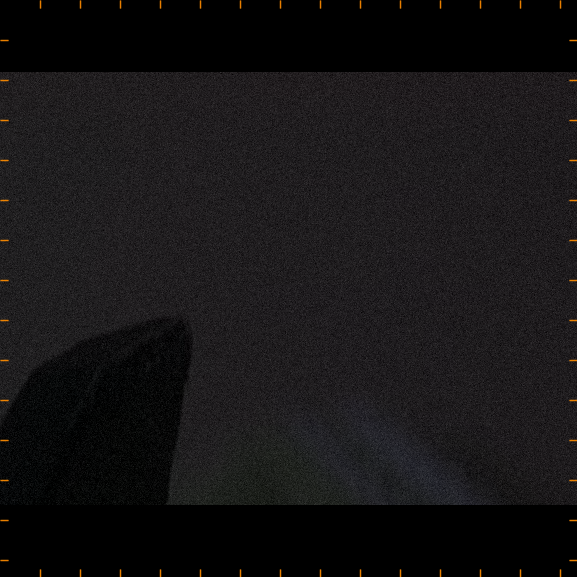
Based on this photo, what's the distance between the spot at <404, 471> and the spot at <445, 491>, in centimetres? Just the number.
1.3
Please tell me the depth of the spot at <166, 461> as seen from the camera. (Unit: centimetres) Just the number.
9.6
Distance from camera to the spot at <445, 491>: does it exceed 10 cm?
yes
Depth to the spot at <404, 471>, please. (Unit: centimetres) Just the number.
22.1
